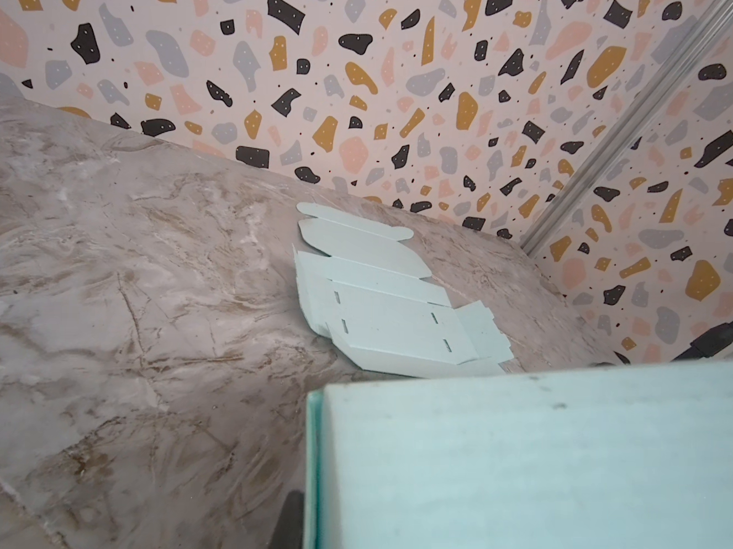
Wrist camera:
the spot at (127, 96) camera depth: 50.4 cm
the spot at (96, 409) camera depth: 22.8 cm
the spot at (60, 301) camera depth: 27.0 cm
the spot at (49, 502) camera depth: 18.2 cm
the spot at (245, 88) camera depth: 55.5 cm
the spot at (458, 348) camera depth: 48.4 cm
